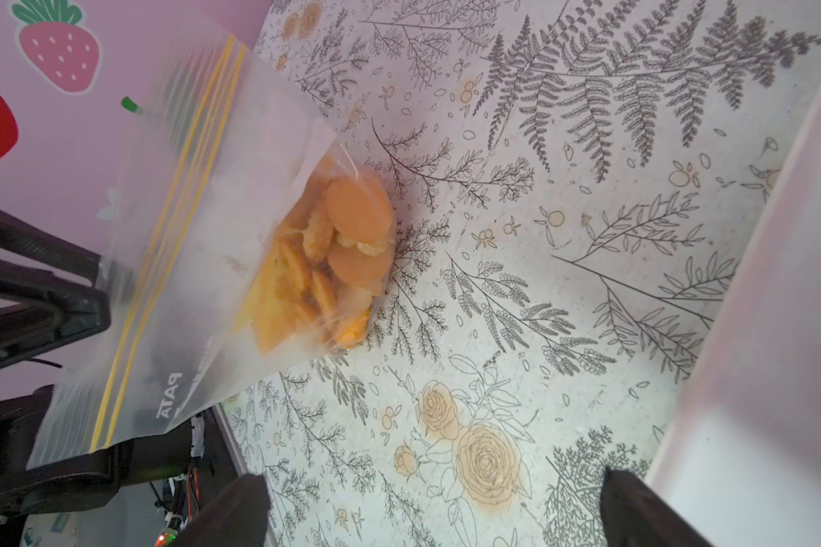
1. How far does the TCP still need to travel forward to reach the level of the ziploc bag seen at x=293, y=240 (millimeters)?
That'd be 141 mm.
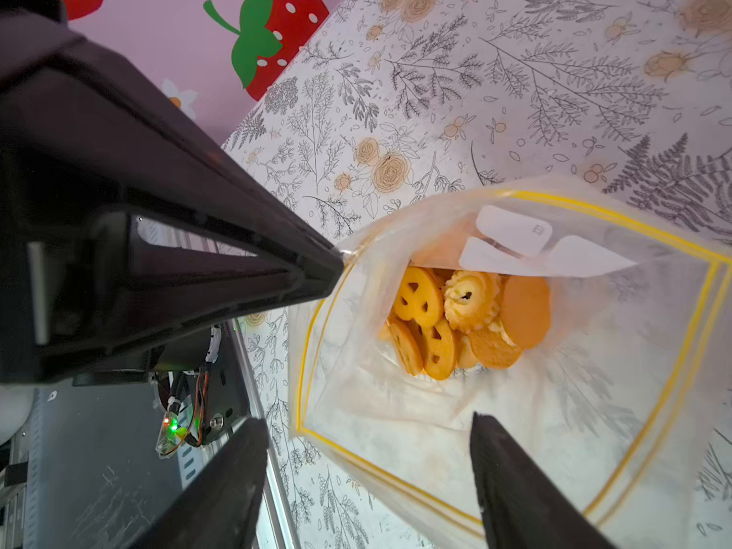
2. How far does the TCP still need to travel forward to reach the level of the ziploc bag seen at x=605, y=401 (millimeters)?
That'd be 76 mm.
